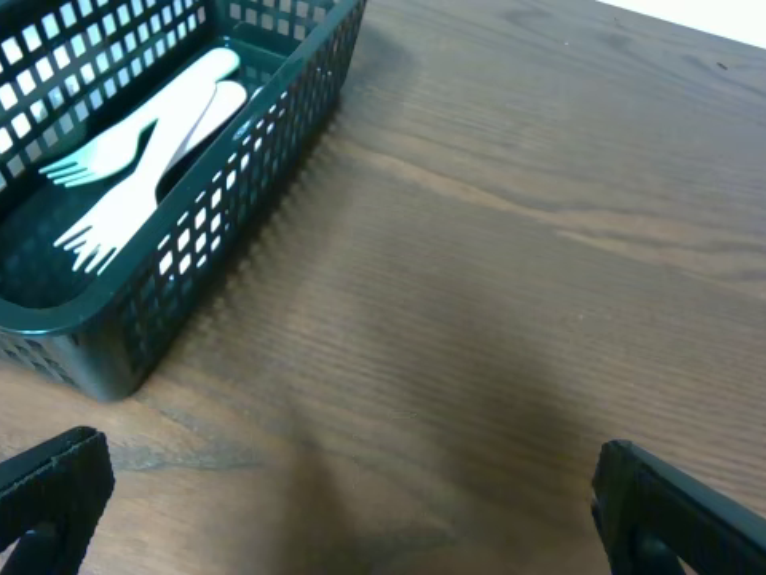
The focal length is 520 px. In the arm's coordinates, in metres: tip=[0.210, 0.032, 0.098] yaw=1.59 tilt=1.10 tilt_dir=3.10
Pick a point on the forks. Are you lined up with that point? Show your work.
Forks: pixel (173, 134)
Going straight down, the gripper lands: below the image
Gap right in the image ≈ -0.089 m
Gap up in the image ≈ 0.209 m
Image right, in the arm's axes = (cos(yaw), sin(yaw)) = (cos(1.59), sin(1.59)) = (-0.019, 1.000)
Image up, in the arm's axes = (-sin(yaw), cos(yaw)) = (-1.000, -0.019)
Move = gap right × image right + gap up × image up = -0.089 × (-0.019, 1.000) + 0.209 × (-1.000, -0.019) = (-0.207, -0.093) m
Target = tip + move = (0.210, 0.032) + (-0.207, -0.093) = (0.003, -0.061) m
Distance to move = √((-0.207)² + (-0.093)²) = 0.227 m
Lined up (within 0.02 m)? 0.227 ≥ 0.02, so no
